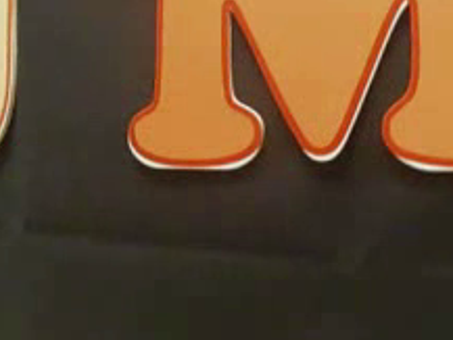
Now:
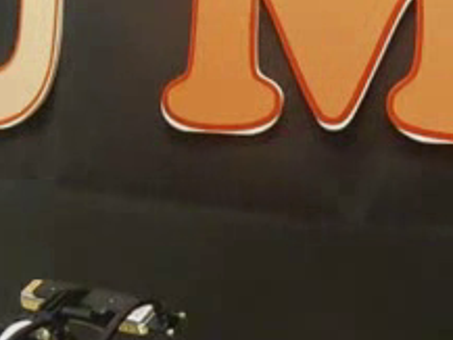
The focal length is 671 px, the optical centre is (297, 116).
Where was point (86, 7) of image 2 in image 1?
[42, 32]
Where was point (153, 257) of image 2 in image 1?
[137, 307]
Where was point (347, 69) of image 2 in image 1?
[335, 91]
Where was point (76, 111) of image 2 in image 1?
[38, 148]
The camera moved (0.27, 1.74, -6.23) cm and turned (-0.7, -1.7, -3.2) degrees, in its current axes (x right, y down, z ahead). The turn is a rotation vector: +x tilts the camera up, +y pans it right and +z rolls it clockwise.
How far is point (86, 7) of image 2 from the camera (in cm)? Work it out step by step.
Match in image 1: (42, 32)
Lens distortion: too large to triangulate
Depth by eye ~ 65.0 cm
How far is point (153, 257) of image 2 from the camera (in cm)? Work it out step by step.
Match in image 1: (137, 307)
Lens distortion: too large to triangulate
Depth by eye ~ 61.5 cm
